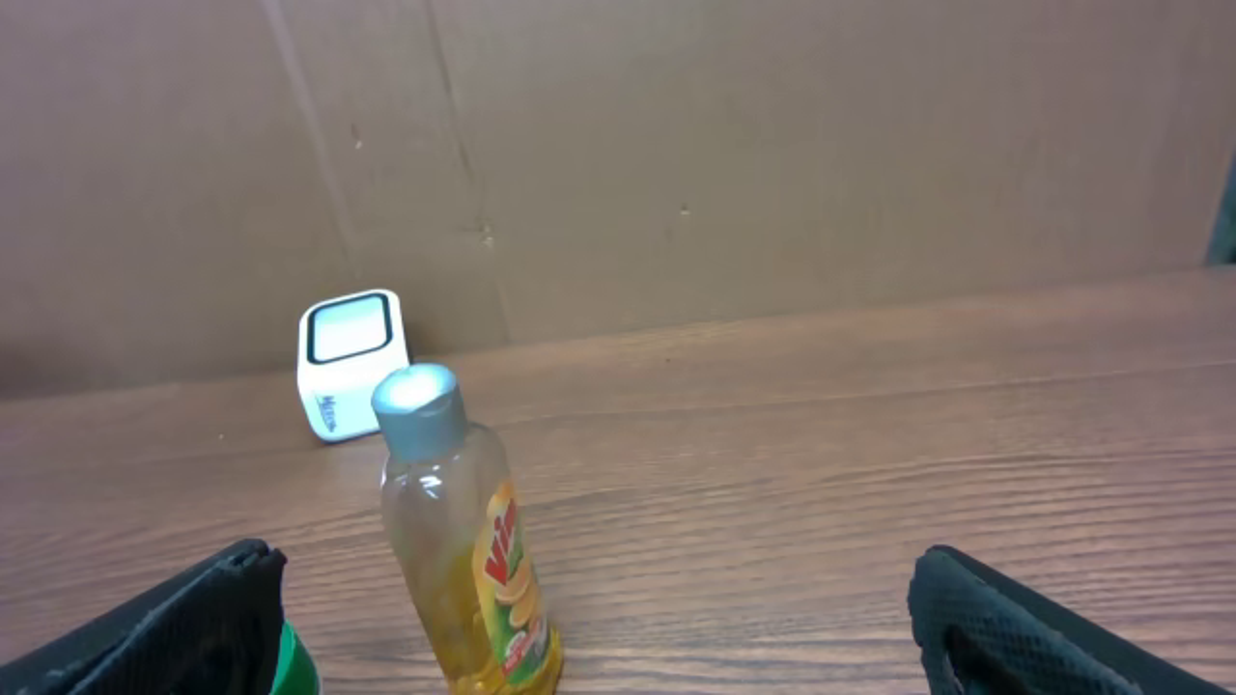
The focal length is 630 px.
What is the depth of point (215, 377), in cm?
70.8
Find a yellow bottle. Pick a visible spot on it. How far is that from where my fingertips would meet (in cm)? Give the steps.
Where the fingertips would meet: at (611, 575), depth ≈ 9.5 cm
Yellow bottle: at (452, 520), depth ≈ 23.0 cm
Ahead = object depth - fingertip depth = 23.0 - 9.5 = 13.5 cm
Right of the fingertips ≈ -5.8 cm
Down from the fingertips ≈ 2.9 cm
Straight-line distance = sqrt(ahead^2 + right^2 + down^2) = sqrt(13.5^2 + (-5.8)^2 + 2.9^2) = 15.0 cm
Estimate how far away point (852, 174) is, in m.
0.566
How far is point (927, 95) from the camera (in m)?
0.533
